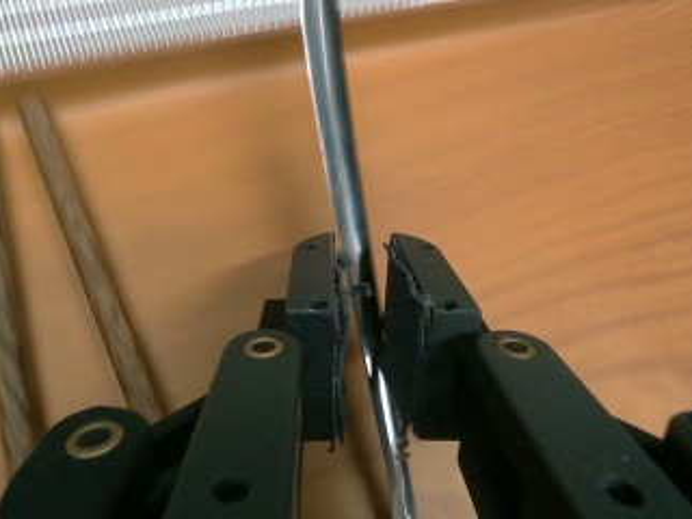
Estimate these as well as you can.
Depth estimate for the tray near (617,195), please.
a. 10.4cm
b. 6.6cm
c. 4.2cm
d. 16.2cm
d

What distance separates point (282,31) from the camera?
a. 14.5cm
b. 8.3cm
a

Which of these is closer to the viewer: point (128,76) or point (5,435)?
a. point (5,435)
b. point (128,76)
a

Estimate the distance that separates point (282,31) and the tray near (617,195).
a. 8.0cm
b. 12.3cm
b

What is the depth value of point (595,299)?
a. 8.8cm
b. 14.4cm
b

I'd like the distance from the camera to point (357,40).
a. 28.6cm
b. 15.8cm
b

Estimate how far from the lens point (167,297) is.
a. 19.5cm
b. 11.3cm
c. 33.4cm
b

